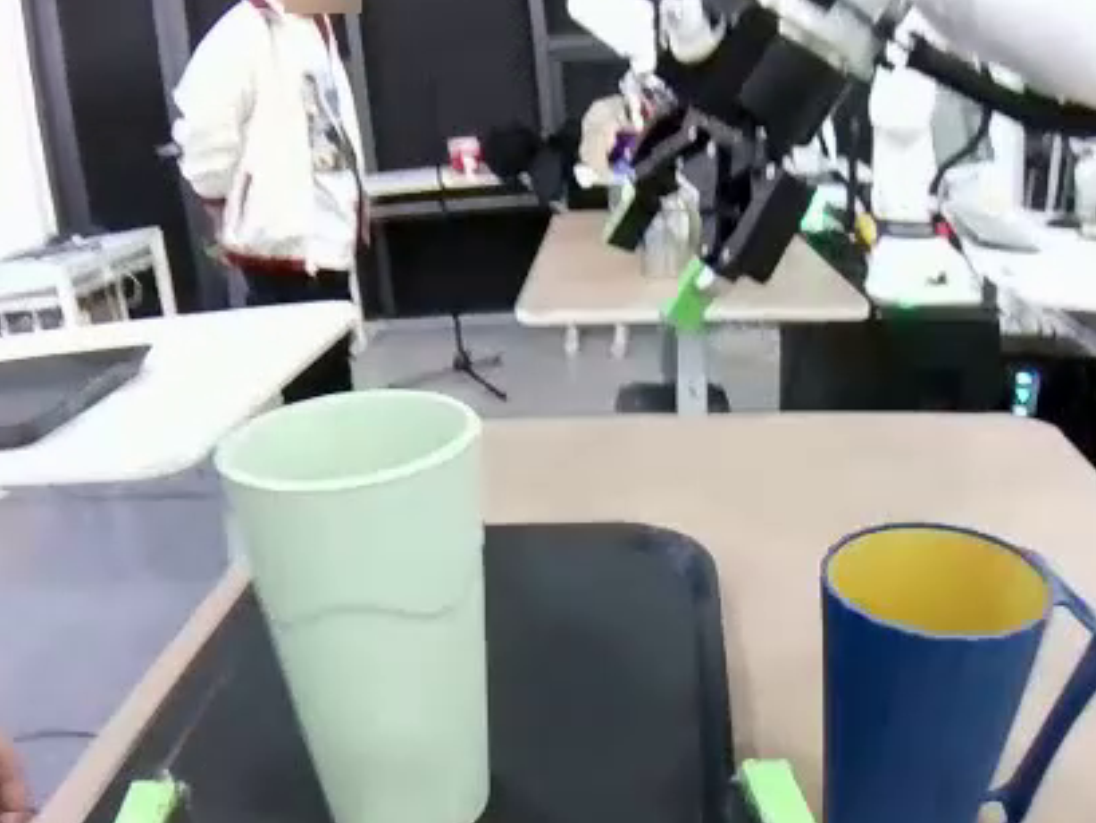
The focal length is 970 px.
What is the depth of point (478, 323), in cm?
486.2
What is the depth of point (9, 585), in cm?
261.6
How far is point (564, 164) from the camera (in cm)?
353.3
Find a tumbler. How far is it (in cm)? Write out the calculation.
Location: (365, 620)
Opposite edges: (265, 623), (482, 618)
Span in pixels = √((482 - 265)² + (623 - 618)²) = 217 px
Actual span ≈ 7.4 cm
Distance from the camera = focal length · actual span / span in pixels = 970 · 7.4 / 217 = 33.1 cm
